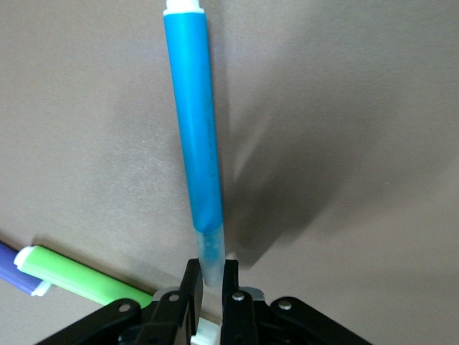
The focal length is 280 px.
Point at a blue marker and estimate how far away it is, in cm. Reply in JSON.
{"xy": [185, 24], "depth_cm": 9.4}
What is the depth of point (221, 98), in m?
0.13
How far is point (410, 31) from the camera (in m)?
0.11
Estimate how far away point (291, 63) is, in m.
0.12
